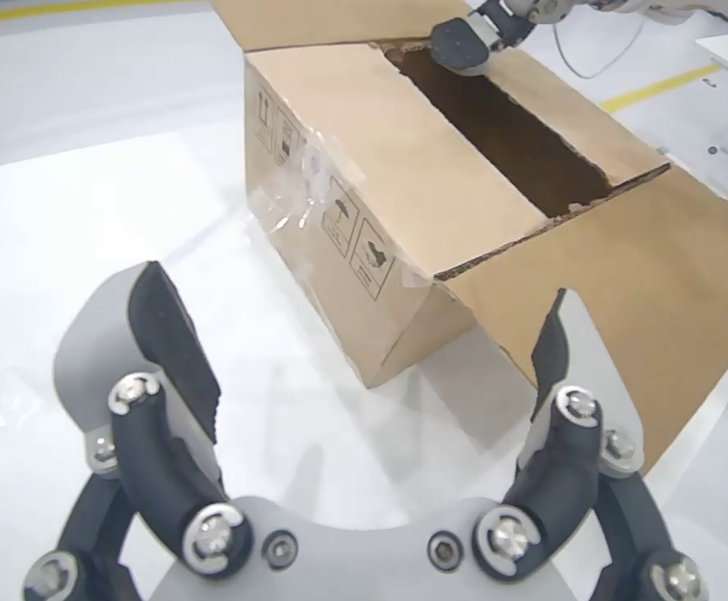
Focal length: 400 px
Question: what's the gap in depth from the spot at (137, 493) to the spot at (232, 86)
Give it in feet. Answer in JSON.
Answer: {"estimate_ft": 4.7}

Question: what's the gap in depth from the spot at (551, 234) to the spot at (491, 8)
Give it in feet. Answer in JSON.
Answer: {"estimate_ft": 0.2}

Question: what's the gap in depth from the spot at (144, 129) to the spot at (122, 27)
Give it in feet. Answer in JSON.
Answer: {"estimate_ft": 0.9}

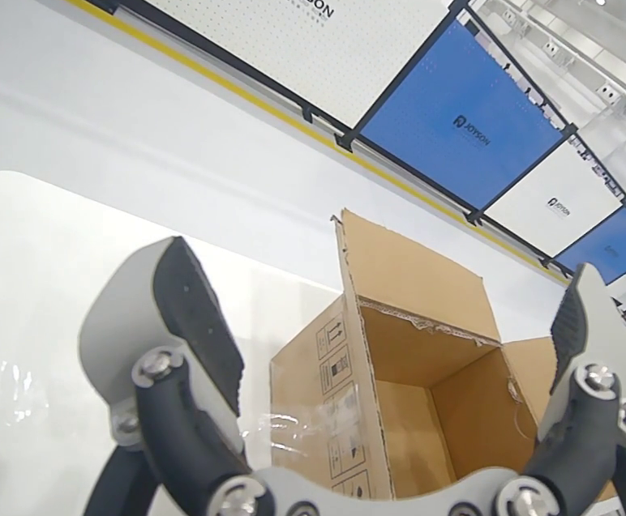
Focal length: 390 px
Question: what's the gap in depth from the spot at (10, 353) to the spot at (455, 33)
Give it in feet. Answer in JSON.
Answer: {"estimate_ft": 5.9}

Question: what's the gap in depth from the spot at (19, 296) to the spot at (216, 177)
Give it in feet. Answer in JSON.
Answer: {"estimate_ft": 4.2}

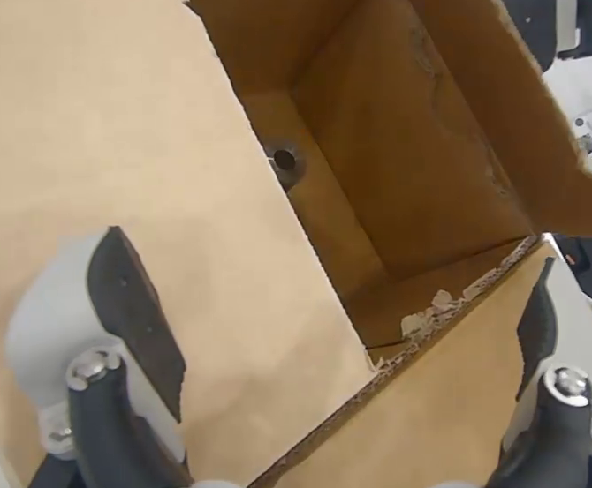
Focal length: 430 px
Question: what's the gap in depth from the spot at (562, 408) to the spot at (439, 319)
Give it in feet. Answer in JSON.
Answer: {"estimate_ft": 0.5}

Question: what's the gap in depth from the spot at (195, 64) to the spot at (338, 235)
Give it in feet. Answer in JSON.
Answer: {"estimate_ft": 0.7}

